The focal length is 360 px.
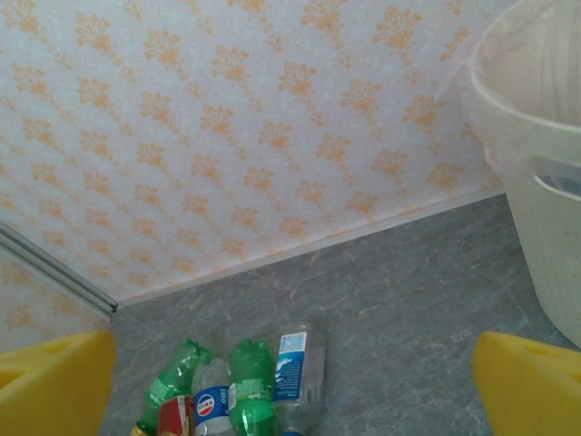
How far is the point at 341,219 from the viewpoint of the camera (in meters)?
0.665

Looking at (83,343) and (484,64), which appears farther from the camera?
(484,64)

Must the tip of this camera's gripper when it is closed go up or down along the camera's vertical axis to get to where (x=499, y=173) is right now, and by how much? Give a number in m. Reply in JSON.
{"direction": "up", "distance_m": 0.067}

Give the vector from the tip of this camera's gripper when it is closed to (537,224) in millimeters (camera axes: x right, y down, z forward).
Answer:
(188, -28, 178)

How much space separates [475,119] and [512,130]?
0.122ft

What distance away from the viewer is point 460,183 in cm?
58.5

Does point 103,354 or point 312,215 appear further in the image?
point 312,215

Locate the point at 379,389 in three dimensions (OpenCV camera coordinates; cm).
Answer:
(10.5, 21.4, 43.4)

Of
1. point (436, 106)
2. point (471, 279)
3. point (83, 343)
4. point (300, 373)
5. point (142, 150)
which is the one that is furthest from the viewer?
point (142, 150)

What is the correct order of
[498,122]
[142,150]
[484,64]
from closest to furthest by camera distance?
[498,122] < [484,64] < [142,150]

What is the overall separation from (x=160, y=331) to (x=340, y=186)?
47.2 cm

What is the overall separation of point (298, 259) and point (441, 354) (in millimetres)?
310

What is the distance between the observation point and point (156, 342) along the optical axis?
70.6cm

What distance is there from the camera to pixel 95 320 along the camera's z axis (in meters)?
0.889

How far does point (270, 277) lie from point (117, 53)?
439 mm

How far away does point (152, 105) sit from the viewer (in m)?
0.543

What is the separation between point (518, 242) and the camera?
476 millimetres

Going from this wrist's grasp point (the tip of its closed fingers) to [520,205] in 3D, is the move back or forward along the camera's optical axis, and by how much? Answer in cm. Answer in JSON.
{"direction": "forward", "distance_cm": 18.9}

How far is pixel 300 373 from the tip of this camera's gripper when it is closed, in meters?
0.384

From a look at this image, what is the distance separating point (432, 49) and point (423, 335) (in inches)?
14.52

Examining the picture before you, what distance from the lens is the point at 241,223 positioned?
2.282ft

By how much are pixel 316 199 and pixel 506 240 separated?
302mm

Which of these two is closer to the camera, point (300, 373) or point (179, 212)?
point (300, 373)

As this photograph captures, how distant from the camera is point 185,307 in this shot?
0.738m

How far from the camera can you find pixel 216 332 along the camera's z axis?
0.642 meters

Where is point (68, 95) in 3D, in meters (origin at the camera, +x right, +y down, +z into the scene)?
(-0.348, -0.184, 0.542)

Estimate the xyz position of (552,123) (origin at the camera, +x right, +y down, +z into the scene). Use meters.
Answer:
(0.139, -0.049, 0.189)
